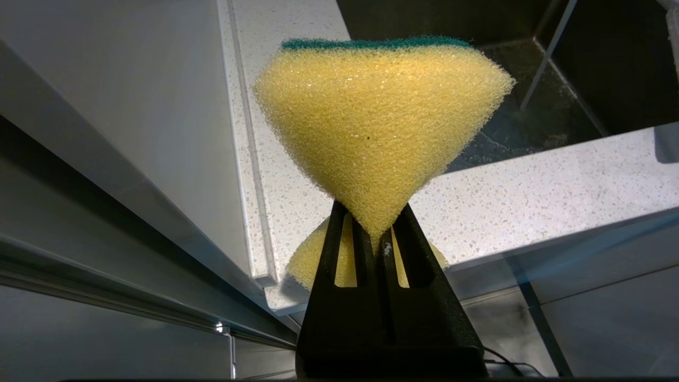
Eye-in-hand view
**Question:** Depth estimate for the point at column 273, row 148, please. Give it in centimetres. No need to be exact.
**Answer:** Depth: 39 centimetres.

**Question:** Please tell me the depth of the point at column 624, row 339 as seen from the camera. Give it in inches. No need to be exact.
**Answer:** Its depth is about 31 inches.

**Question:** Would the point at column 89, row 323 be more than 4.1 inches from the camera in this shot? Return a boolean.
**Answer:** True

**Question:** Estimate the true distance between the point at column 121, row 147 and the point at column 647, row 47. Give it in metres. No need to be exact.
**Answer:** Roughly 0.78 metres in a straight line.

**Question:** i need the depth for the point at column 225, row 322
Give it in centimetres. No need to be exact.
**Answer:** 34 centimetres from the camera.

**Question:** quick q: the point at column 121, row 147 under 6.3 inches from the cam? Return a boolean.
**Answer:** True

